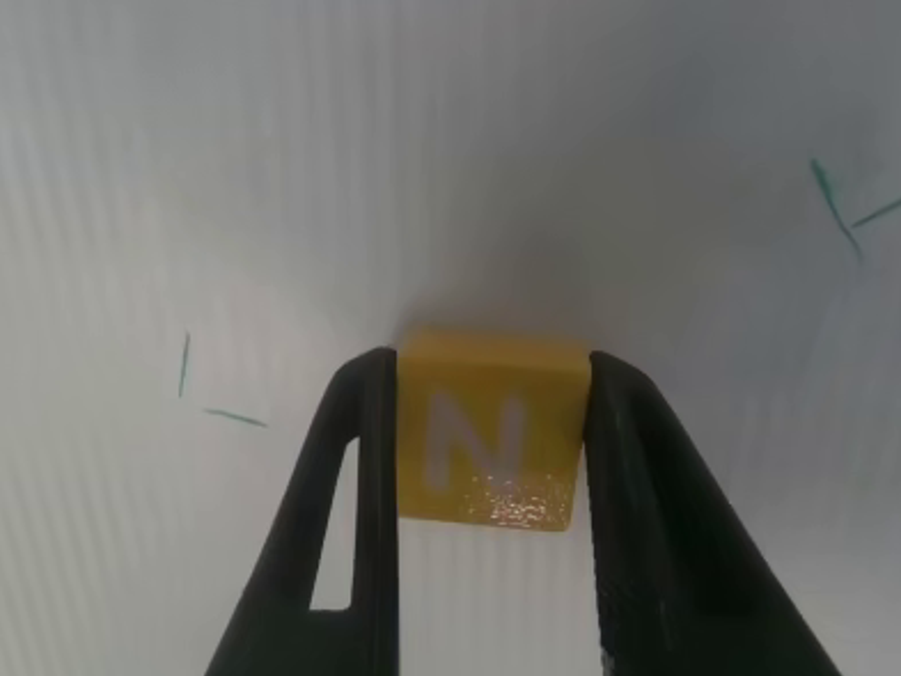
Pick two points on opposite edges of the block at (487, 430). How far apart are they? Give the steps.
Physical size ≈ 3.2 cm
Endpoints: (478, 524), (497, 334)
Size in the image = sqrt((497 - 478)^2 + (524 - 334)^2) = 191 px
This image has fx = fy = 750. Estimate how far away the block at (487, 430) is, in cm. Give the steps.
Depth = focal length * physical size / size in the image = 750 * 3.2 / 191 = 12.6 cm
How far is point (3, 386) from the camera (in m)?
0.143
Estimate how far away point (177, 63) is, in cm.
11.8
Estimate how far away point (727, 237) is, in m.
0.121
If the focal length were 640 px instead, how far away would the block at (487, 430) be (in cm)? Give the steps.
Depth = focal length * physical size / size in the image = 640 * 3.2 / 191 = 10.7 cm
